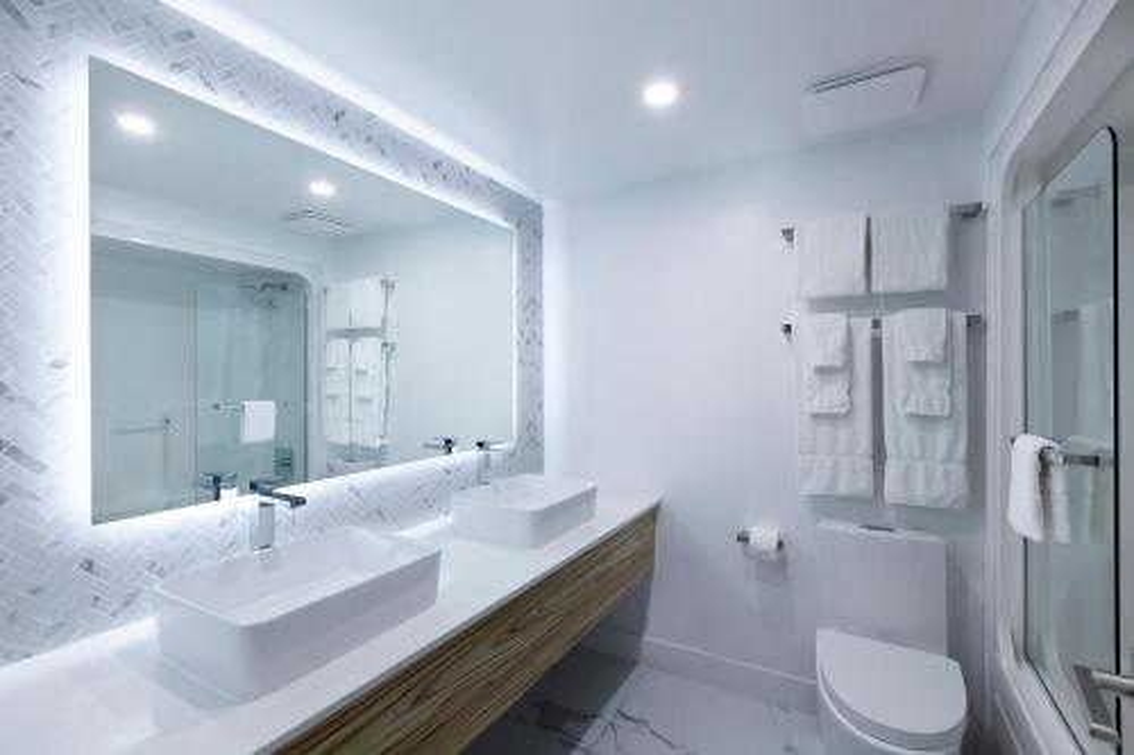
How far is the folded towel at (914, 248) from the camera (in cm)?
190.2
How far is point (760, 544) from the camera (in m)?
2.217
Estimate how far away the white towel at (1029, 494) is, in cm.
137.3
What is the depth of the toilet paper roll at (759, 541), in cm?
217.6
